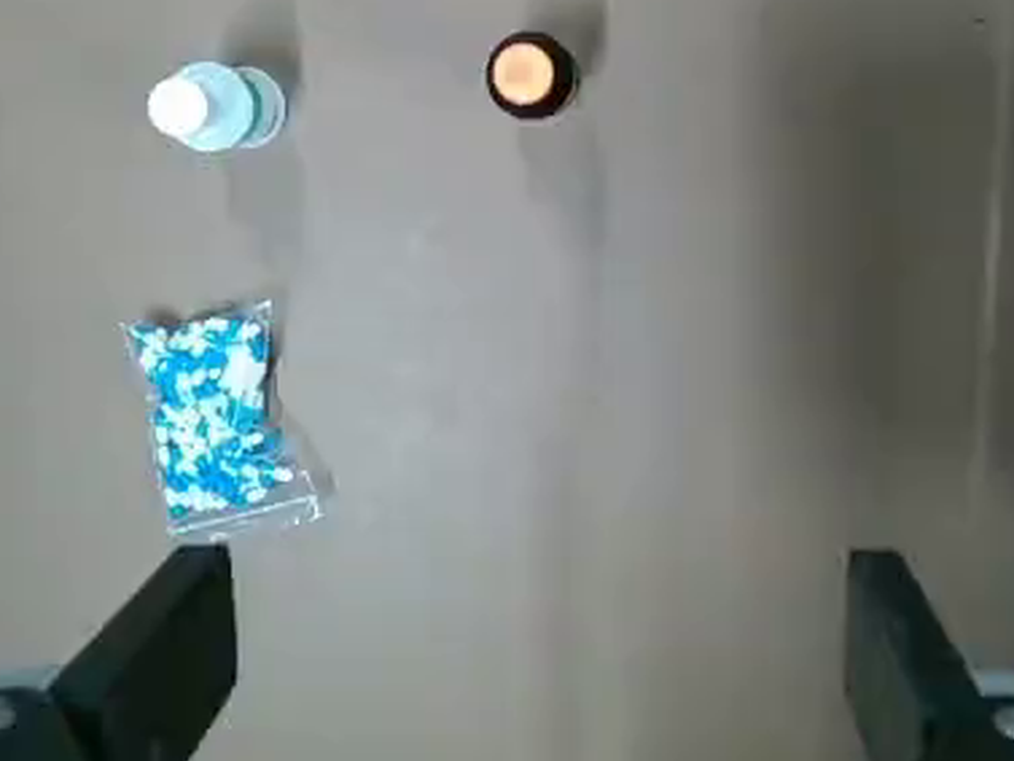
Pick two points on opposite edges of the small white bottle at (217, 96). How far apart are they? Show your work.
True size ≈ 4.6 cm
Edges: (217, 63), (217, 151)
Apparent size = 151 - 63 = 88 px
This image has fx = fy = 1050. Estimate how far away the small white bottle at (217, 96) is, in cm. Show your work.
Depth = focal length · true size / apparent size = 1050 · 4.6 / 88 = 54.9 cm
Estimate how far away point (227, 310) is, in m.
0.616
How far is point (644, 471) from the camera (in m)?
0.621
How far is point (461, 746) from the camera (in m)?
0.642
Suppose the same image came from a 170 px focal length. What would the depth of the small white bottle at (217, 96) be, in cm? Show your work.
Depth = focal length · true size / apparent size = 170 · 4.6 / 88 = 8.9 cm
